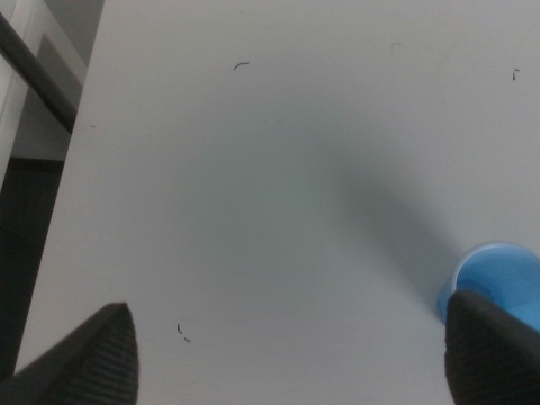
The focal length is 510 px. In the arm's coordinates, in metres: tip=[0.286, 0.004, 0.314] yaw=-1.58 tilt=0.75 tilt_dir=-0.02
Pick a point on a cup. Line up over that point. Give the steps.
Cup: at (510, 285)
Going straight down, the gripper lands at: (292, 379)
Offset right in the image: about 0.156 m
Offset up in the image: about 0.055 m
Image right, in the arm's axes = (cos(yaw), sin(yaw)) = (cos(-1.58), sin(-1.58)) = (-0.009, -1.000)
Image up, in the arm's axes = (-sin(yaw), cos(yaw)) = (1.000, -0.009)
Move = offset right * image right + offset up * image up = 0.156 * (-0.009, -1.000) + 0.055 * (1.000, -0.009) = (0.054, -0.156) m
New position = tip + move = (0.286, 0.004) + (0.054, -0.156) = (0.340, -0.152) m
Distance to move = sqrt(0.054^2 + (-0.156)^2) = 0.165 m
Already lined up (within 0.02 m)? 0.165 >= 0.02, so no
